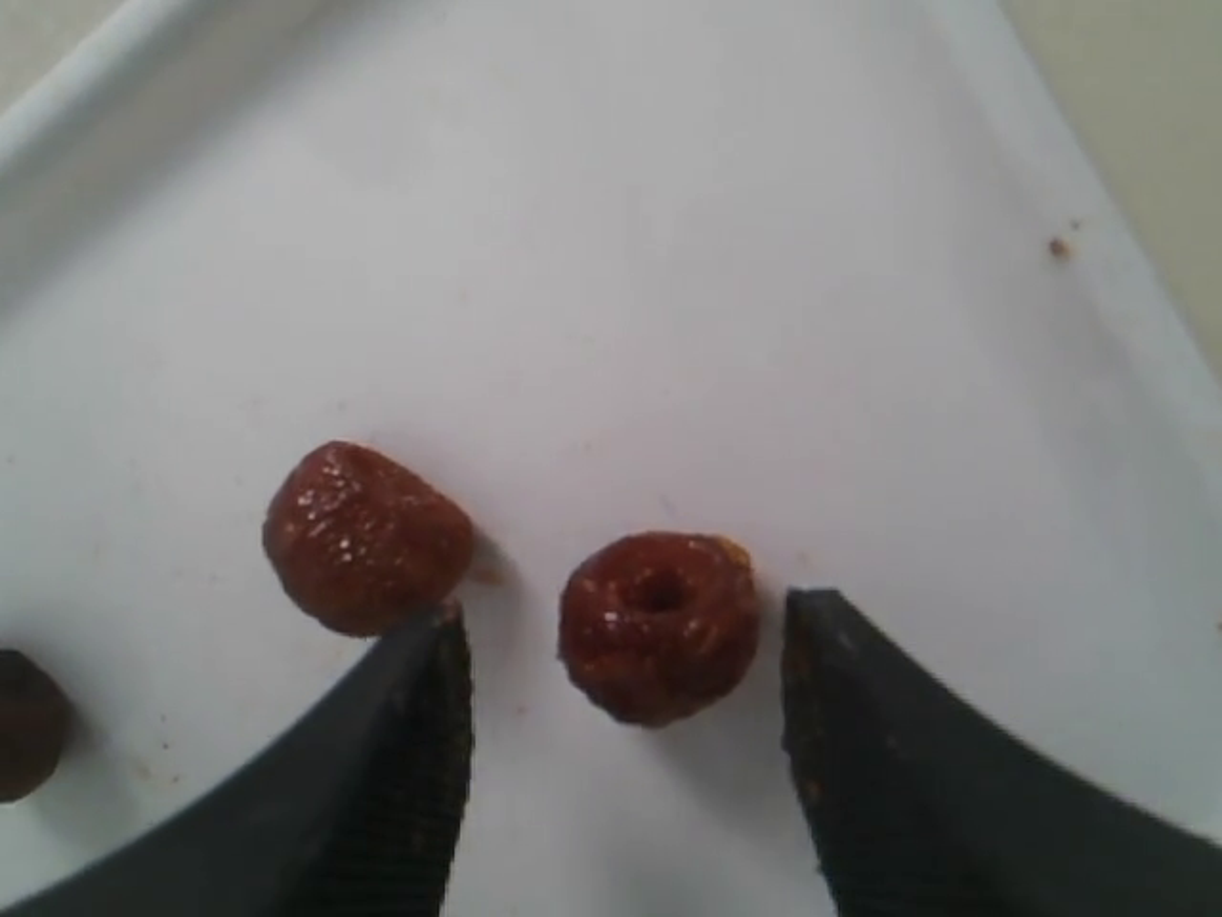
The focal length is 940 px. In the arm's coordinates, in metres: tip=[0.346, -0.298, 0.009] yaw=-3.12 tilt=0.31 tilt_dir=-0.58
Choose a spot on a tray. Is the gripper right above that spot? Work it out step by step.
Tray: pixel (707, 266)
Spot straight below the gripper: (622, 663)
Offset right in the image ≈ 0.006 m
Offset up in the image ≈ 0.050 m
Image right, in the arm's axes = (cos(yaw), sin(yaw)) = (cos(-3.12), sin(-3.12)) = (-1.000, -0.022)
Image up, in the arm's axes = (-sin(yaw), cos(yaw)) = (0.022, -1.000)
Move = offset right × image right + offset up × image up = 0.006 × (-1.000, -0.022) + 0.050 × (0.022, -1.000) = (-0.005, -0.050) m
New position = tip + move = (0.346, -0.298) + (-0.005, -0.050) = (0.341, -0.348) m
Distance to move = √((-0.005)² + (-0.050)²) = 0.050 m
Lined up (within 0.02 m)? 0.050 ≥ 0.02, so no
